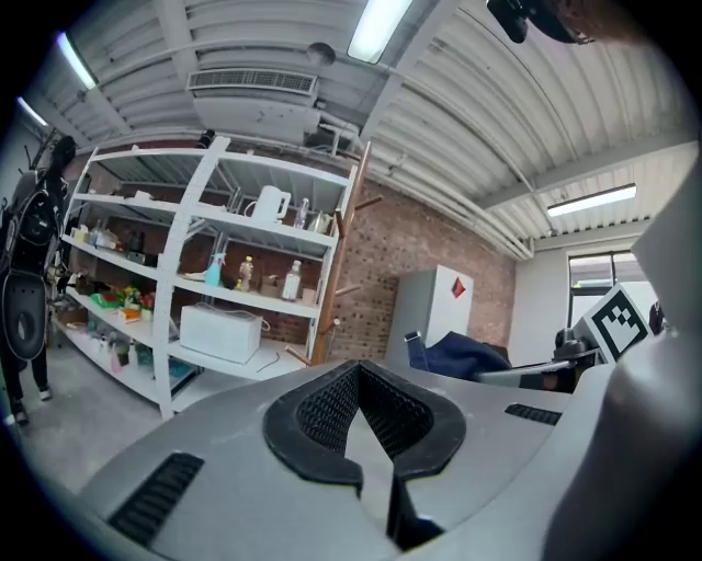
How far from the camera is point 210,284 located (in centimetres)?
75.8

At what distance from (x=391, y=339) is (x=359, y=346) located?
337 mm

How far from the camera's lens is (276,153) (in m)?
1.454

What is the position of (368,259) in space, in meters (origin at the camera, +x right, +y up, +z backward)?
(0.142, 0.216, -1.721)

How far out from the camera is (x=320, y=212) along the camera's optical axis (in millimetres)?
1095

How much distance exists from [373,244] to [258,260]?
1.155 metres

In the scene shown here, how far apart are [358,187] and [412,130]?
1.572 metres

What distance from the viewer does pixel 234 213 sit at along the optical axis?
1.268 m

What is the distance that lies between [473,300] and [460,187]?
167.3 centimetres

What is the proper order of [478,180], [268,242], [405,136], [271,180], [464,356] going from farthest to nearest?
[478,180] > [405,136] > [268,242] > [271,180] > [464,356]

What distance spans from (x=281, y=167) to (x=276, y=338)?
1.362 m

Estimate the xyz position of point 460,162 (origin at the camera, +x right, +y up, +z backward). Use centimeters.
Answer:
(123.7, 137.6, -150.9)

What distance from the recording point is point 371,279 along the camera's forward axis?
172.2 cm

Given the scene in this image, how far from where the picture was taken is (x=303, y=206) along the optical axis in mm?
985

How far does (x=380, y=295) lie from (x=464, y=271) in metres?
1.430

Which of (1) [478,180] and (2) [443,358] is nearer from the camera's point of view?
(2) [443,358]

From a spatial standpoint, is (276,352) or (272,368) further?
(276,352)

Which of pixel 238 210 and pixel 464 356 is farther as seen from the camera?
pixel 238 210

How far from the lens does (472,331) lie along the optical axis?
2187mm

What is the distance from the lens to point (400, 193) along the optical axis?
1.893 metres

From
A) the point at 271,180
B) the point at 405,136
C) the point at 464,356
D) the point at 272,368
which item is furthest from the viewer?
the point at 405,136

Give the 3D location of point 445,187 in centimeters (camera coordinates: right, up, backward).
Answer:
(100.7, 101.5, -155.8)

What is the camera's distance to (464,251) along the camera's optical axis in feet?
7.178
